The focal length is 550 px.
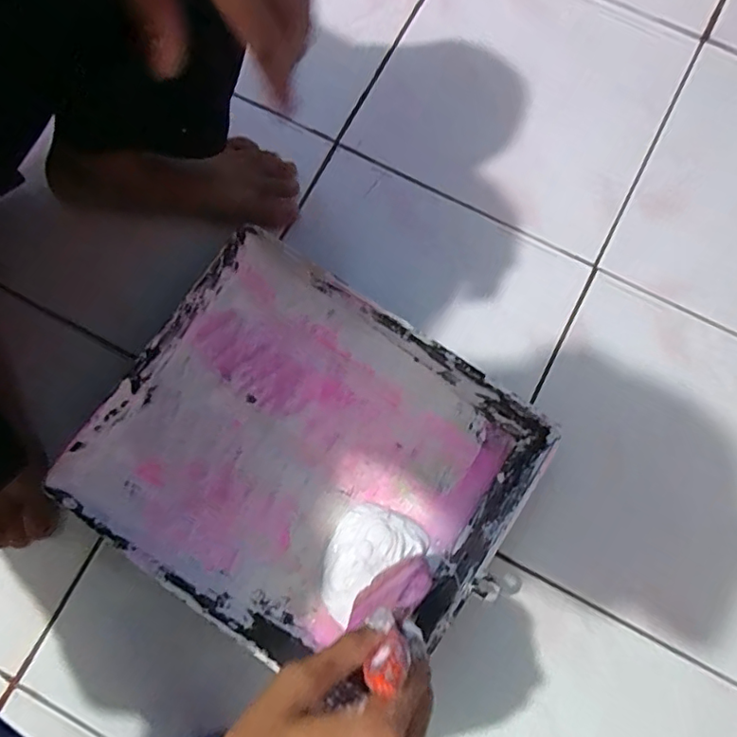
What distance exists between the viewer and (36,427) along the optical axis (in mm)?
531

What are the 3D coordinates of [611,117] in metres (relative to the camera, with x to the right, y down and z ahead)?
(0.274, -0.282, 0.617)

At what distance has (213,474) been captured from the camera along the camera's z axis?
492 millimetres

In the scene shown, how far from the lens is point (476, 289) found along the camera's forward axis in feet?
1.90

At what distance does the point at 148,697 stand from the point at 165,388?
28.0cm

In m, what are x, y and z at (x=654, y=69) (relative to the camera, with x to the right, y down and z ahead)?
(0.317, -0.332, 0.608)

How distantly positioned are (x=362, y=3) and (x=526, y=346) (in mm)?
429

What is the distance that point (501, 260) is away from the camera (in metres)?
0.57

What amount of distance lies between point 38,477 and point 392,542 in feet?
1.10

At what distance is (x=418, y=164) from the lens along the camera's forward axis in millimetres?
587

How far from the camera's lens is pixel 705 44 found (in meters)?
0.61

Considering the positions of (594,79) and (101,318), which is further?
(594,79)

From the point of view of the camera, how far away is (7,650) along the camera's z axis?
0.50 meters

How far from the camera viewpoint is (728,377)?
1.784 ft

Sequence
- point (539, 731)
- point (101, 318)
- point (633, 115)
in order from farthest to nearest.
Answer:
point (633, 115) > point (101, 318) > point (539, 731)

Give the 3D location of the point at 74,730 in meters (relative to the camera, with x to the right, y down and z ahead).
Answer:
(-0.260, 0.320, 0.483)

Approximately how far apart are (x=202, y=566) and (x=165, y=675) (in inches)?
4.72

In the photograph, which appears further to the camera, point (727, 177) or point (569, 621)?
point (727, 177)

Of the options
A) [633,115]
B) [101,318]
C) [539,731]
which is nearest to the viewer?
[539,731]

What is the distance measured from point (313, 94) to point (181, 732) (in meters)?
0.64

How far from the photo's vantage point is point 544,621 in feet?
1.64

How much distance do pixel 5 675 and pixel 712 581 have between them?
0.65m
